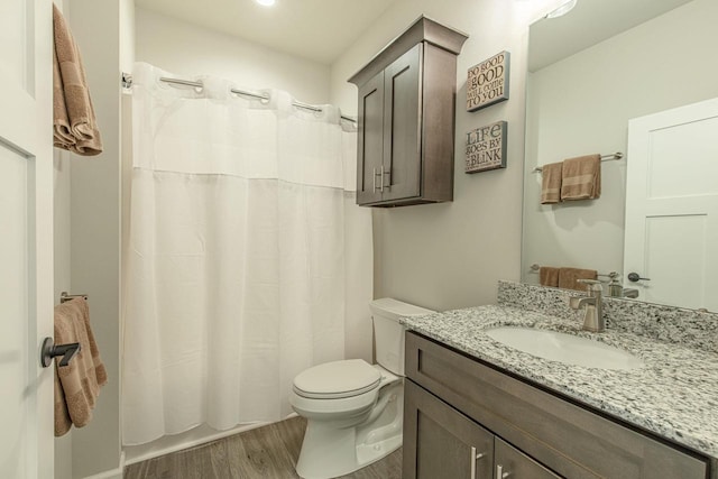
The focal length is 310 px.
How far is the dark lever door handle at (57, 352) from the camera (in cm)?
66.7
